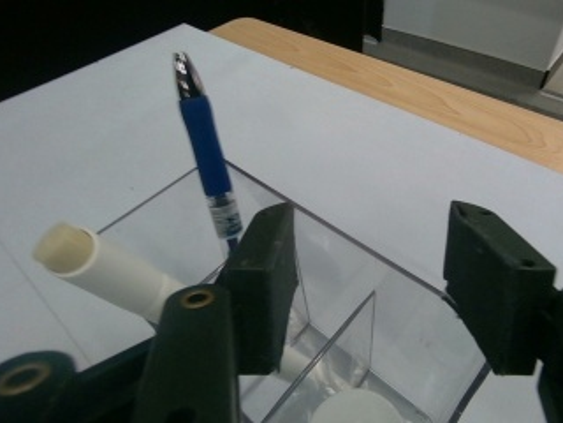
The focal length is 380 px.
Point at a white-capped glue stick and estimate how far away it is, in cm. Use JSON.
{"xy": [74, 252], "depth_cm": 8.6}
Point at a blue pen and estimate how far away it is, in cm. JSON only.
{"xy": [194, 101], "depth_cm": 13.9}
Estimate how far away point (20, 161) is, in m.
0.33
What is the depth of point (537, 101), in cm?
142.8
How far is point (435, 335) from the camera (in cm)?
13.0
